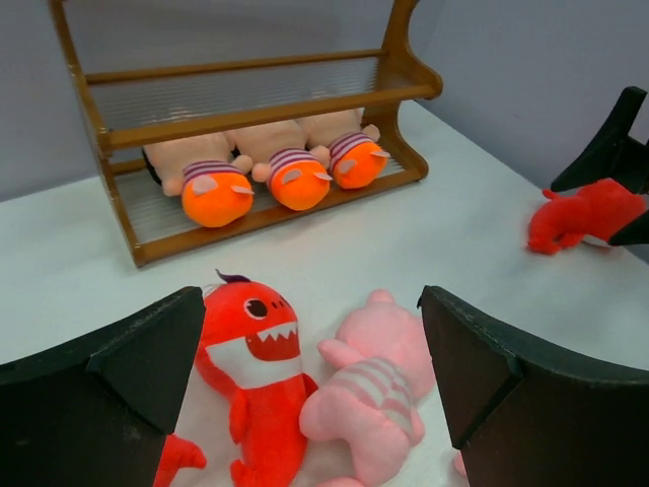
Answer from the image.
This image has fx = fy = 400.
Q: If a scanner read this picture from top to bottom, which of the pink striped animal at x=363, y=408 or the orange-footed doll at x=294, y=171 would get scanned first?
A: the orange-footed doll
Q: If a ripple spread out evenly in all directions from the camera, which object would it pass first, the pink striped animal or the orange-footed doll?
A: the pink striped animal
